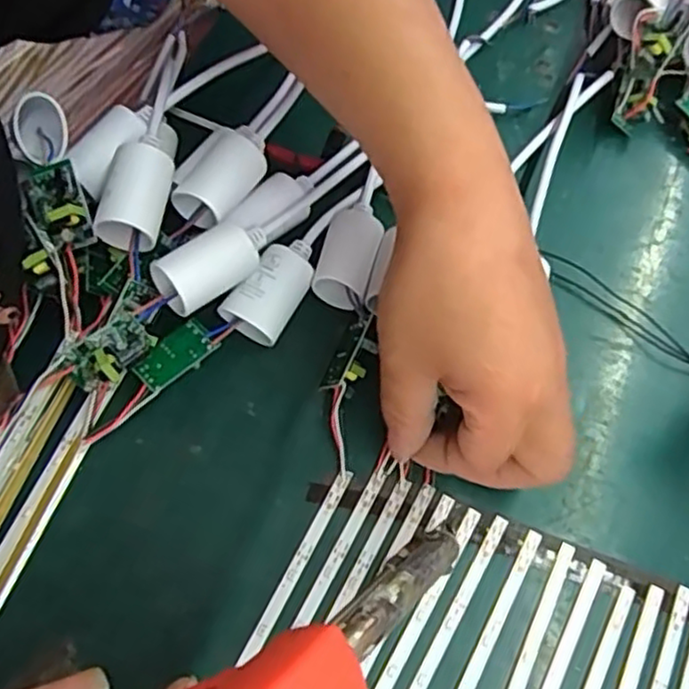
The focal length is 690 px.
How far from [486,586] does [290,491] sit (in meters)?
0.10

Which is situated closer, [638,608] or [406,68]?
[406,68]

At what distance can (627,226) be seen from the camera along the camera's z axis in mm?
386

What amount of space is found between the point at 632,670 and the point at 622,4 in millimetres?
350

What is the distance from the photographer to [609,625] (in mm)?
298

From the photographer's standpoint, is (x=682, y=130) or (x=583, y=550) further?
(x=682, y=130)

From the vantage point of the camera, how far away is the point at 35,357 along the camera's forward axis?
0.33 metres

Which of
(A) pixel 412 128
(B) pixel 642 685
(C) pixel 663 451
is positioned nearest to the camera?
(A) pixel 412 128

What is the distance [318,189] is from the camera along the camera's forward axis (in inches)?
14.16

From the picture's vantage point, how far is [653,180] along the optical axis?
40.1cm

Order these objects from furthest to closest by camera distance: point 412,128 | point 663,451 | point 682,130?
point 682,130
point 663,451
point 412,128

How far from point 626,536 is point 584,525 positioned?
0.02 metres

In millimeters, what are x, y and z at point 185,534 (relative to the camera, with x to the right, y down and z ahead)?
(-70, 84, 305)

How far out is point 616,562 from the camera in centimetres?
30.9

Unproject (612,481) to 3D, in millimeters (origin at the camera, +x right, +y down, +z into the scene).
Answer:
(127, 65, 327)

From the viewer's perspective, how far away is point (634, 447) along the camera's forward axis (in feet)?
1.10

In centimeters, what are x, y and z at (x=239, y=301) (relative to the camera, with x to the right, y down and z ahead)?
(-4.9, -2.0, 32.7)

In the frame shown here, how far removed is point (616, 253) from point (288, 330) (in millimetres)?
184

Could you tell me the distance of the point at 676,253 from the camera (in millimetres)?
380

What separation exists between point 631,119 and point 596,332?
0.14 metres

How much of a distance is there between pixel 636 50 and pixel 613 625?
30.0cm

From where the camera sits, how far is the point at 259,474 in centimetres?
31.8
